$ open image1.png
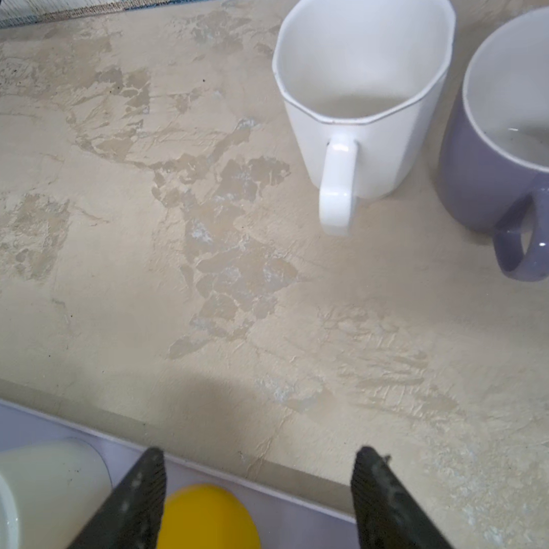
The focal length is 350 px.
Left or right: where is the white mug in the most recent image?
right

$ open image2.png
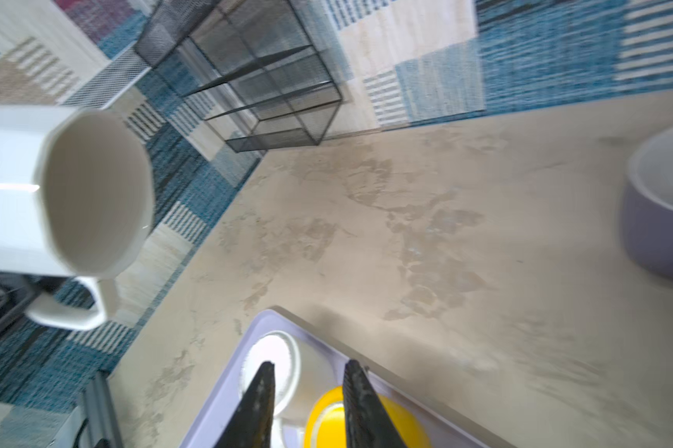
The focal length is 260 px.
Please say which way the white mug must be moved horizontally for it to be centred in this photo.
right

